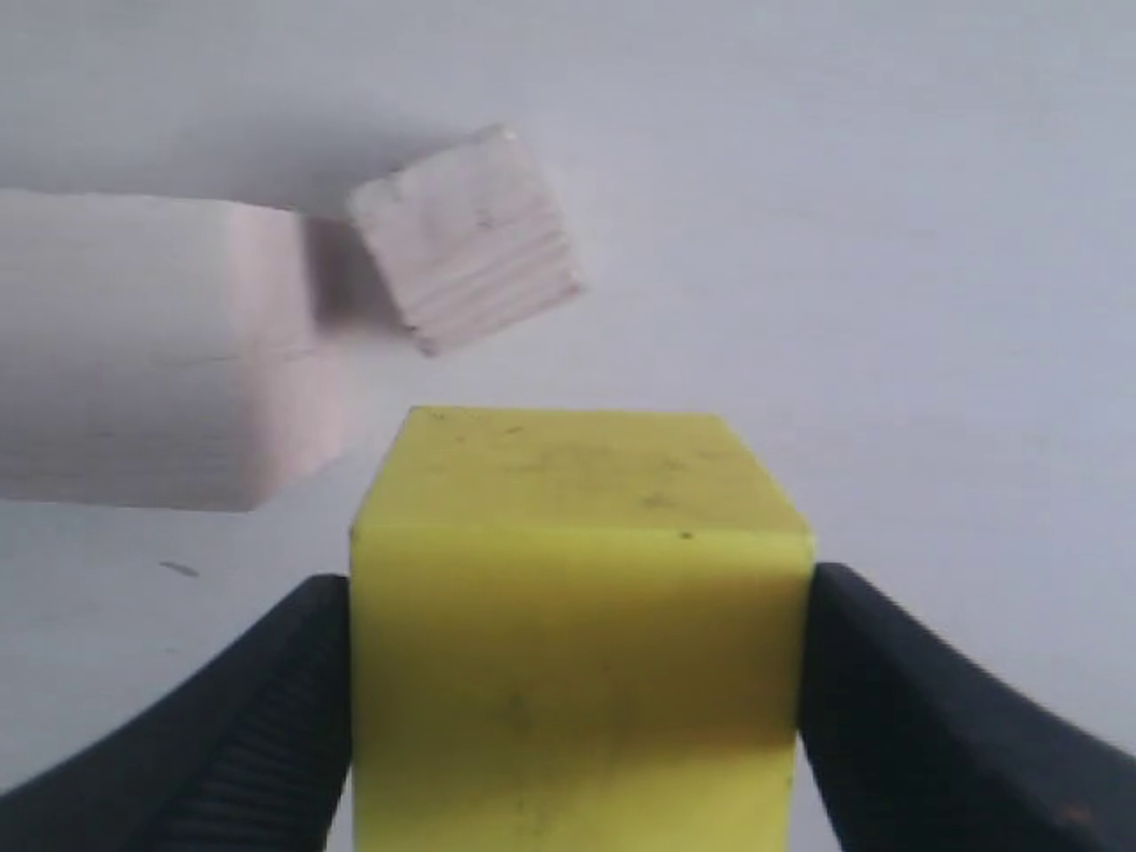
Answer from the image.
<question>If the camera fired its flash, would the yellow cube at column 581, row 581 catch less of that light than the smallest pale cube at column 464, row 231? Return JSON.</question>
<answer>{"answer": "no"}</answer>
<question>If the camera focused exactly on the smallest pale cube at column 464, row 231, would the yellow cube at column 581, row 581 be blurred because it lies behind the focus or in front of the focus? Return JSON.</question>
<answer>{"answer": "in front of the focus"}</answer>
